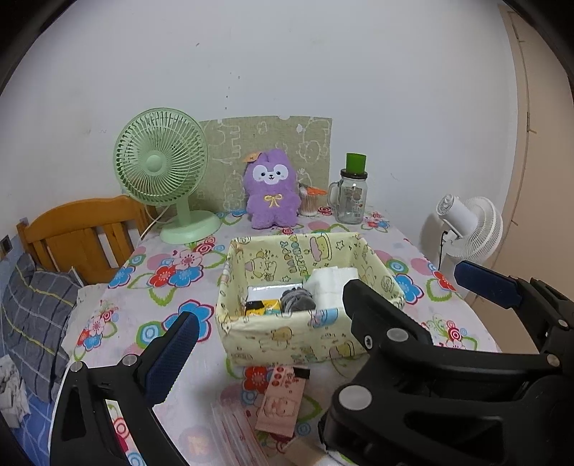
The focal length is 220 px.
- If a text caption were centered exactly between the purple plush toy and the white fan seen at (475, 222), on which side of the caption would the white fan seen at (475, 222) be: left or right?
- Right
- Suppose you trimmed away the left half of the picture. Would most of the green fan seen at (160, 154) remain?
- No
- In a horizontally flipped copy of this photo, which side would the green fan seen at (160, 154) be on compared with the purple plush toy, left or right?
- Right
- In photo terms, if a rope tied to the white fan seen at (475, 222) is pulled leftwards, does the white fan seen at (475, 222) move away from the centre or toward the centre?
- Toward the centre
